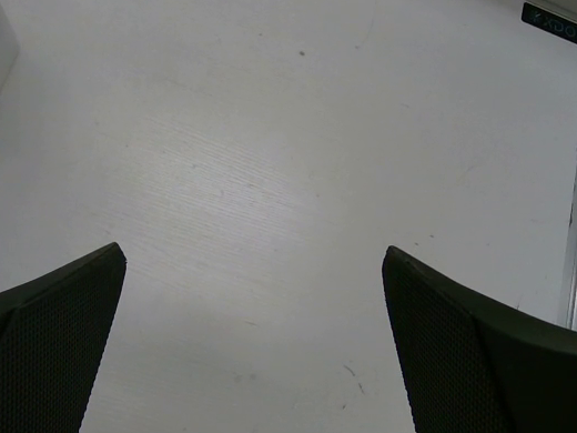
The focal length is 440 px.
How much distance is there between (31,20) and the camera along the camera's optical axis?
1.544ft

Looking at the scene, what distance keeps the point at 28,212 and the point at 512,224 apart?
1.810 ft

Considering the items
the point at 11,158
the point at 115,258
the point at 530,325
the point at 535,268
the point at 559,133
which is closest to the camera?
the point at 530,325

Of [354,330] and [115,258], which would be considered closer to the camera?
[115,258]

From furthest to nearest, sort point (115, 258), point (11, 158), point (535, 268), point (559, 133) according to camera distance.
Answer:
point (559, 133)
point (535, 268)
point (11, 158)
point (115, 258)

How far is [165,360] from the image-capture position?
42.9cm

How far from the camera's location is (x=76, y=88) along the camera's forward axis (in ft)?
1.526

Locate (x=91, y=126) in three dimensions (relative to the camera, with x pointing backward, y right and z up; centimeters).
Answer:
(-46.0, -21.5, 9.8)

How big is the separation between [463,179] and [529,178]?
9.5cm

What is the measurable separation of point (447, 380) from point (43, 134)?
47.5 cm

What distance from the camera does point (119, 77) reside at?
47.8cm

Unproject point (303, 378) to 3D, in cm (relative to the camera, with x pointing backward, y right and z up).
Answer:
(-45.3, 1.5, -16.7)

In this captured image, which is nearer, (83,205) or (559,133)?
(83,205)

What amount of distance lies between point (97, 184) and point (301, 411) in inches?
12.45

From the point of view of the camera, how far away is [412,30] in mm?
572

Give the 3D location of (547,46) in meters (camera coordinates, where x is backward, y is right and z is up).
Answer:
(-0.615, 0.363, 0.239)

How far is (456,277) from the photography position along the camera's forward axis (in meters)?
0.513

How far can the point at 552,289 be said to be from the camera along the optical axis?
1.756 ft

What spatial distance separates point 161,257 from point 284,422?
20.9cm

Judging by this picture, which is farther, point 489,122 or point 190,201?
point 489,122

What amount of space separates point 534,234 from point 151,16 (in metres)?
0.535

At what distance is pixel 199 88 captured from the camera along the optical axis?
1.621 ft

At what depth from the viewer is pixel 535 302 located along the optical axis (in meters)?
0.527
